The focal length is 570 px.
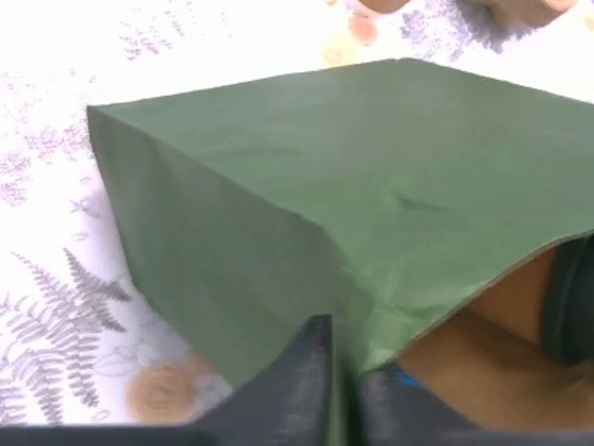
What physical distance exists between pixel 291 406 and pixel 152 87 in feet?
1.123

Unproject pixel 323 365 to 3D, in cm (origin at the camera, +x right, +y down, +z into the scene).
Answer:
(0.5, 2.7, 10.7)

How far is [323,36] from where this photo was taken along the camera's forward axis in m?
0.467

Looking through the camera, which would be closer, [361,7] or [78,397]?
[78,397]

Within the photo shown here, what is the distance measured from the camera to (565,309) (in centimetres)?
22.3

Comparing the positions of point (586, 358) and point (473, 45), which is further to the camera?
point (473, 45)

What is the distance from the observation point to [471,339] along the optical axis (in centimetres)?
26.4

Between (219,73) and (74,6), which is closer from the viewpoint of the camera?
(74,6)

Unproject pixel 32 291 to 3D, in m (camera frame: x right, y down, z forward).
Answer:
(-0.149, 0.040, 0.332)

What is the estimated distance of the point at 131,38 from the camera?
396mm

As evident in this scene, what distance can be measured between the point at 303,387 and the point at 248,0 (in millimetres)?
402

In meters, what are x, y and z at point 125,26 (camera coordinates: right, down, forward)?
(-0.113, -0.130, 0.397)

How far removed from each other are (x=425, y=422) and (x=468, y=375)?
19.2 centimetres

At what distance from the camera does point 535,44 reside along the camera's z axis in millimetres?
585

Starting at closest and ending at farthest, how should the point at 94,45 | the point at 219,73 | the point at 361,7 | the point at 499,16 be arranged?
the point at 94,45 → the point at 219,73 → the point at 361,7 → the point at 499,16

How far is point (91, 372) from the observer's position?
1.095 feet

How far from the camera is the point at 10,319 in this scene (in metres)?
0.324

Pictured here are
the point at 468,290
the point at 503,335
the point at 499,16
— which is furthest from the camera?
the point at 499,16

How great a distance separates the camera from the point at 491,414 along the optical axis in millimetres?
241

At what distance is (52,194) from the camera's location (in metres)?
0.350

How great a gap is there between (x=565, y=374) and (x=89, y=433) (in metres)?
0.261

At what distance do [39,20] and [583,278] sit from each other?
0.347 m

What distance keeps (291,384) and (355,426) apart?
0.023 m
